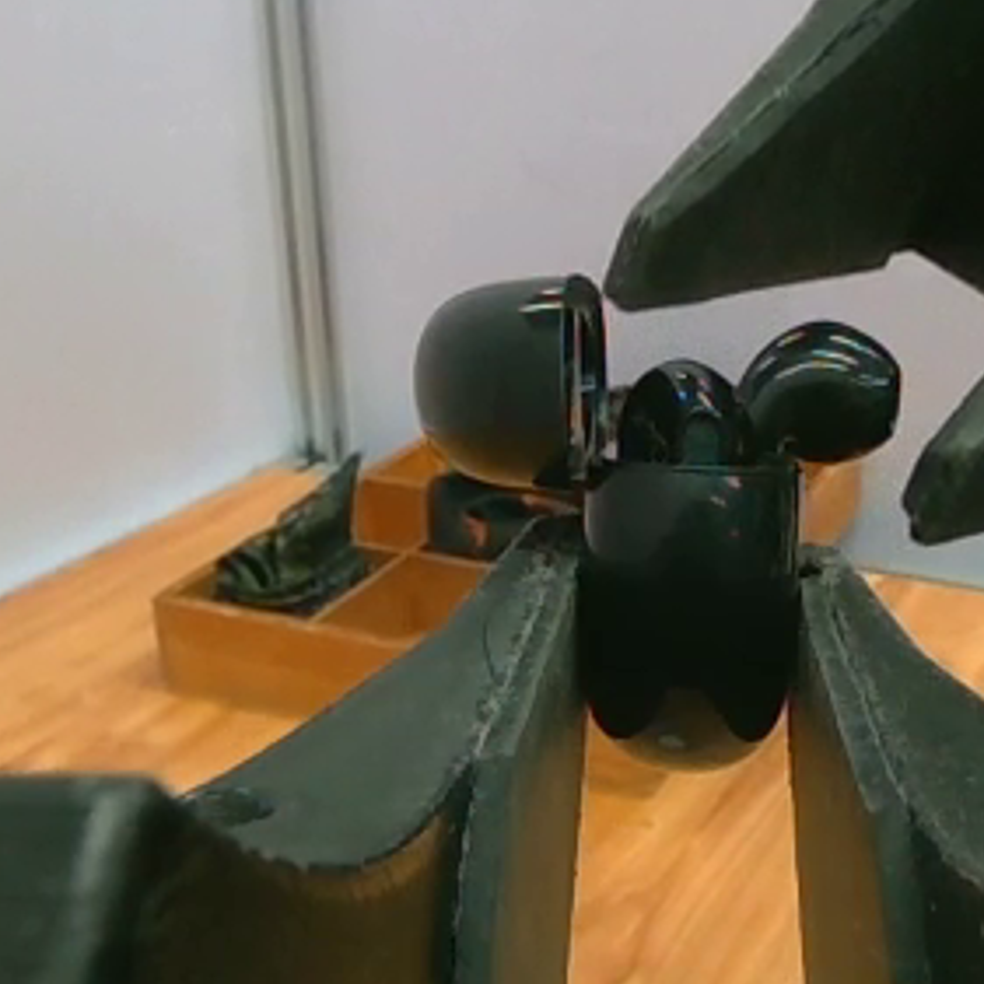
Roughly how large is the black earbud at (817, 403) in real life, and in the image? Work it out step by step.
Real size ≈ 1.4 cm
Endpoints: (817, 323), (817, 460)
Size in the image = 460 − 323 = 137 px
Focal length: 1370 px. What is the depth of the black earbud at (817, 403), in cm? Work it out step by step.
Depth = focal length × real size ÷ size in the image = 1370 × 1.4 ÷ 137 = 14.0 cm
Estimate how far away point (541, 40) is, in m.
0.90
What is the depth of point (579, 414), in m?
0.12
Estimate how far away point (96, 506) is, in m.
0.87
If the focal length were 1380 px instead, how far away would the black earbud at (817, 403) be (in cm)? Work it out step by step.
Depth = focal length × real size ÷ size in the image = 1380 × 1.4 ÷ 137 = 14.1 cm
